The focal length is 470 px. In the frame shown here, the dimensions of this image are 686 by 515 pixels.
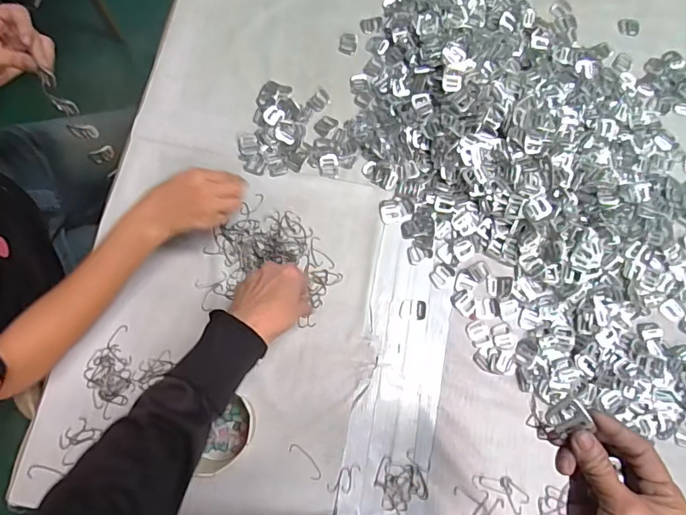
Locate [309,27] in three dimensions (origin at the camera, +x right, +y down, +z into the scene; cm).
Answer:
(-5.2, -36.7, 75.3)

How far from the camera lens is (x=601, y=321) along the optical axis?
59.3cm

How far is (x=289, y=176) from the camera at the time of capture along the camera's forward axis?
2.195 ft

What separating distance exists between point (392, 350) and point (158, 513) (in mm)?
327

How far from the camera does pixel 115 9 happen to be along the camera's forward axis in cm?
212.9

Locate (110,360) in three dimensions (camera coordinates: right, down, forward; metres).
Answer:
(-0.287, 0.128, 0.586)

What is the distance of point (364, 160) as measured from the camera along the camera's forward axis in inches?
26.53

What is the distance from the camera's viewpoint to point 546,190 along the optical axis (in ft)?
2.06

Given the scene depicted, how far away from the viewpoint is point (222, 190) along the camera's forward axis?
1.846ft

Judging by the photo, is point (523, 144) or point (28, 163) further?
point (28, 163)

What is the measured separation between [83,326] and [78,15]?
6.163ft

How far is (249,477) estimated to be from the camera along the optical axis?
0.54 metres

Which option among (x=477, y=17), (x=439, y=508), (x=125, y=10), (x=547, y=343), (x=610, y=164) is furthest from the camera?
(x=125, y=10)

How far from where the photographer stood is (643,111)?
718mm

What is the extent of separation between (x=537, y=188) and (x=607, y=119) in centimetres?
18.0

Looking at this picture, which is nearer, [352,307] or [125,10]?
[352,307]

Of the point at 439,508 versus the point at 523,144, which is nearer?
the point at 439,508

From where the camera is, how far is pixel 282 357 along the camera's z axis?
0.59m

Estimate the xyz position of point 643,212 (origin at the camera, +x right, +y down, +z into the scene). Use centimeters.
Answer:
(41.7, -6.2, 64.2)

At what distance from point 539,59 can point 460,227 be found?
0.991ft

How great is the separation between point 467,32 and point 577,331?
46.0 centimetres

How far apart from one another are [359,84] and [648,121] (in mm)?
449

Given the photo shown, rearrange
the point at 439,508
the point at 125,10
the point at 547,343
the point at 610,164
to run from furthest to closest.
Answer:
the point at 125,10
the point at 610,164
the point at 547,343
the point at 439,508
